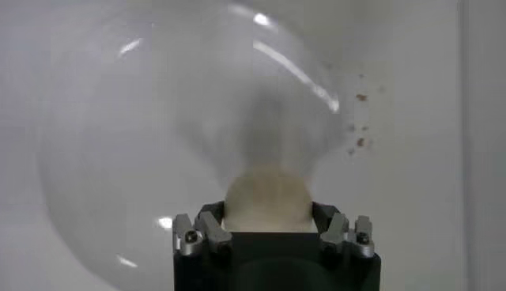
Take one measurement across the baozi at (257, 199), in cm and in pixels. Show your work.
True span ≈ 7.7 cm
Edges: (225, 199), (311, 199)
Span in pixels = 311 - 225 = 86 px
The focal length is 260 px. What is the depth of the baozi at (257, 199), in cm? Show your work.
Depth = focal length · true span / span in pixels = 260 · 7.7 / 86 = 23.3 cm
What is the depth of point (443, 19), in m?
0.351
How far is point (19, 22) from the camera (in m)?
0.270
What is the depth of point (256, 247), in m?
0.147
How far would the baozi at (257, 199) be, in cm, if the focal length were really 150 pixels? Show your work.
Depth = focal length · true span / span in pixels = 150 · 7.7 / 86 = 13.4 cm
